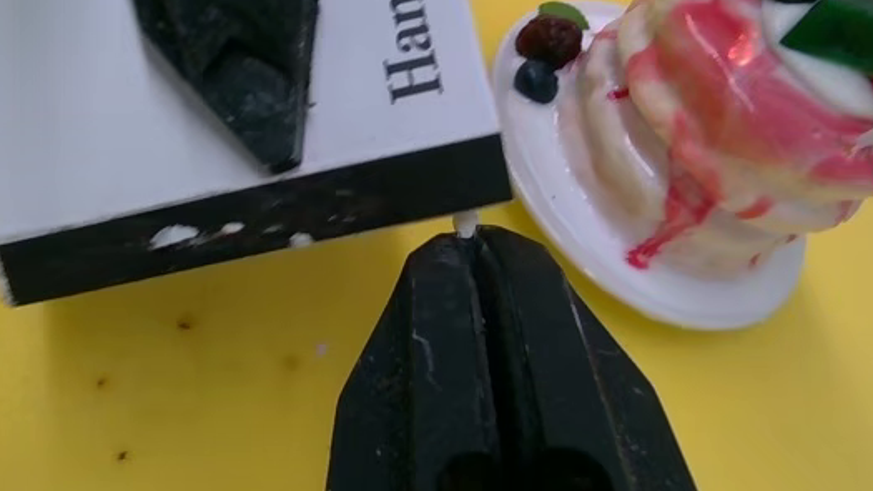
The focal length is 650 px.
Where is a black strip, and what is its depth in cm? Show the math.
Position in the image: (443, 180)
Endpoints: (5, 274), (504, 167)
Size in the image = sqrt((504 - 5)^2 + (274 - 167)^2) = 510 px
Real size ≈ 8.0 cm
Distance = focal length * real size / size in the image = 650 * 8.0 / 510 = 10.2 cm
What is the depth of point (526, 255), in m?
0.086
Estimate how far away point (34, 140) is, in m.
0.100
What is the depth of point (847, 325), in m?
0.229
